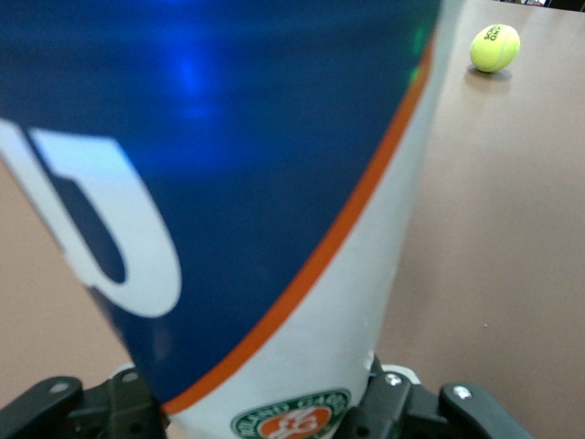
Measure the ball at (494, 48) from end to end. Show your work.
Actual span ≈ 7.0 cm
Opposite edges: (482, 29), (506, 65)
Apparent span = √((506 − 482)² + (65 − 29)²) = 43 px
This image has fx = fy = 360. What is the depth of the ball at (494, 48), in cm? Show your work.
Depth = focal length × actual span / apparent span = 360 × 7.0 / 43 = 58.6 cm
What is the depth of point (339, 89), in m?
0.04
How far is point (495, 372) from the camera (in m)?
0.22
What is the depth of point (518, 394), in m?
0.21
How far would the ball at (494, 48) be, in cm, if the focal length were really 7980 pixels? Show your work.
Depth = focal length × actual span / apparent span = 7980 × 7.0 / 43 = 1299.1 cm
